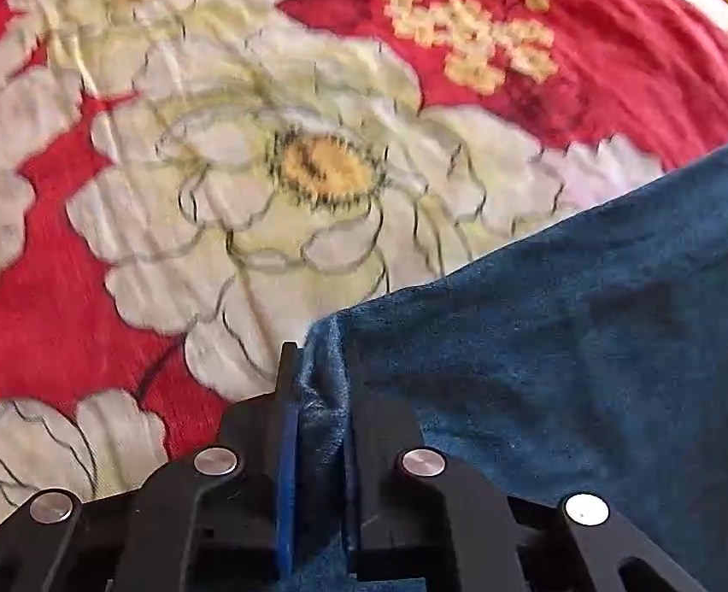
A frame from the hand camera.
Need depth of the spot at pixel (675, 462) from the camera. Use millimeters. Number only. 134
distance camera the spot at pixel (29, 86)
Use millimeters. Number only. 178
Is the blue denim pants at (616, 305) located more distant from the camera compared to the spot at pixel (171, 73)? No.
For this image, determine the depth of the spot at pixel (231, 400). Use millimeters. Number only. 141
